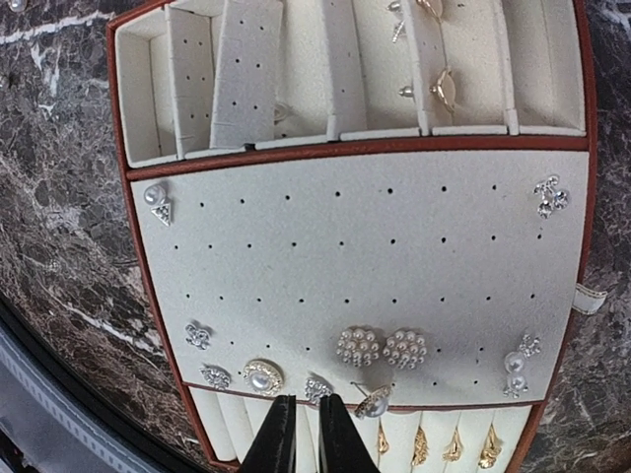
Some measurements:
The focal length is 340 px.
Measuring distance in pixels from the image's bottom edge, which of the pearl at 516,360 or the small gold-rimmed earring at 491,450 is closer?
The small gold-rimmed earring
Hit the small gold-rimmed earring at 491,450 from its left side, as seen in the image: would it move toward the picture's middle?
No
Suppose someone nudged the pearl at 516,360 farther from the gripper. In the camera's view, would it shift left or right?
Right
